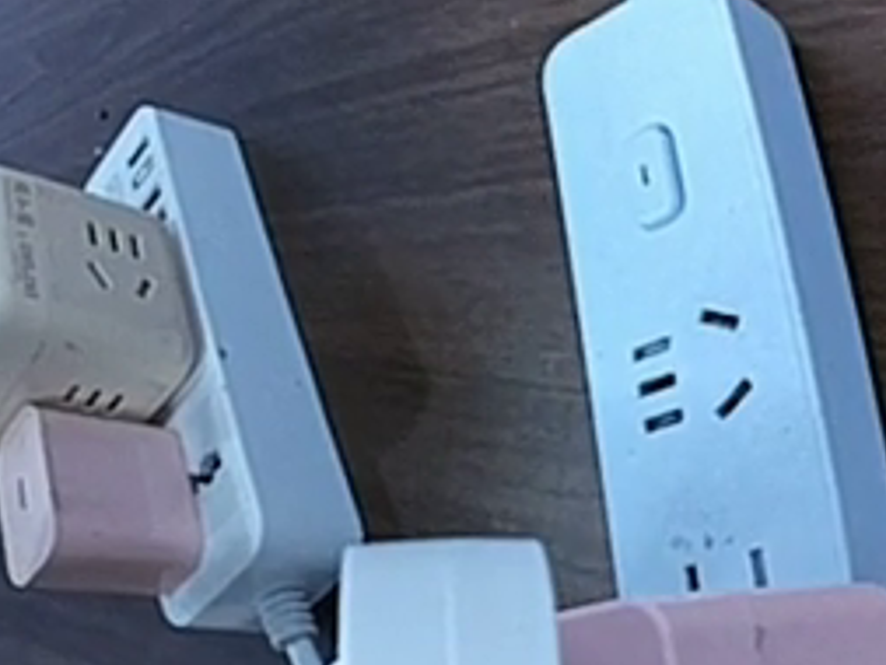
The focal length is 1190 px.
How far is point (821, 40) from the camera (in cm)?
21.7
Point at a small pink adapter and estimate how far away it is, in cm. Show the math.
Location: (103, 498)
Edges: (91, 593), (104, 418)
Size in pixels = sqrt((104 - 91)**2 + (593 - 418)**2) = 175 px
Real size ~ 4.3 cm
Depth = focal length * real size / size in pixels = 1190 * 4.3 / 175 = 29.2 cm
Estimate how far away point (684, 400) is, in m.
0.195
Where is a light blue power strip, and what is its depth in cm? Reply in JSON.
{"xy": [716, 295], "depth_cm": 19.4}
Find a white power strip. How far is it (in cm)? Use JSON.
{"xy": [225, 365], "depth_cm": 29.8}
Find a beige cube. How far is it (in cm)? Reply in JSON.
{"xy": [50, 313], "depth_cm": 27.0}
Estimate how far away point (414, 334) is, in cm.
29.0
